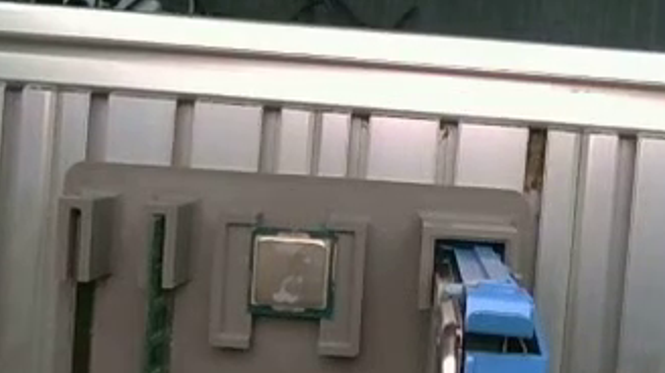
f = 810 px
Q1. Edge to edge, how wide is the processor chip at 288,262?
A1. 3.4 cm

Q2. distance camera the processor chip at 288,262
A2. 33.9 cm

